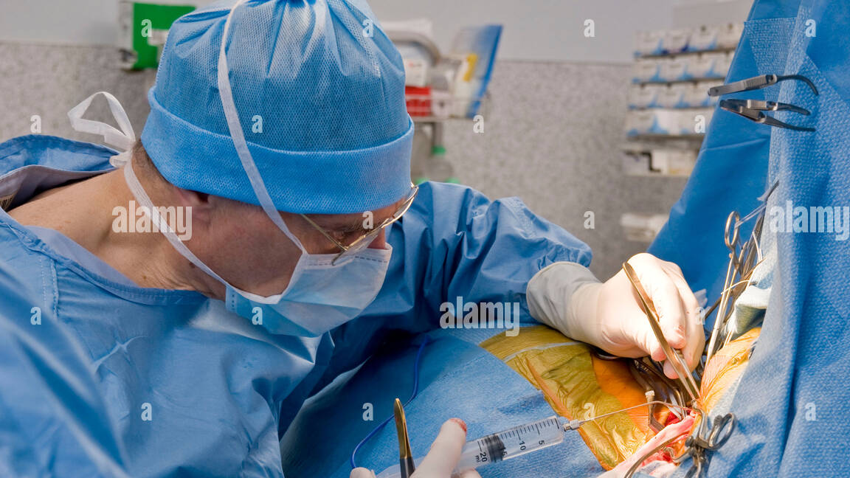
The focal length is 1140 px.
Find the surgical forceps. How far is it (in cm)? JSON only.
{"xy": [406, 473], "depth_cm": 85.2}
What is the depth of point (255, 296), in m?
0.880
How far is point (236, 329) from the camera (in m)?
0.898
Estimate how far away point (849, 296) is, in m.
0.744
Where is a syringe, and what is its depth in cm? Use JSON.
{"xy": [505, 444], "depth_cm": 86.5}
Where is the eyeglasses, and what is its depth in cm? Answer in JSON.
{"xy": [367, 235], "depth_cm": 89.7}
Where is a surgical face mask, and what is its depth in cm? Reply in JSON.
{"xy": [304, 288], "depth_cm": 89.2}
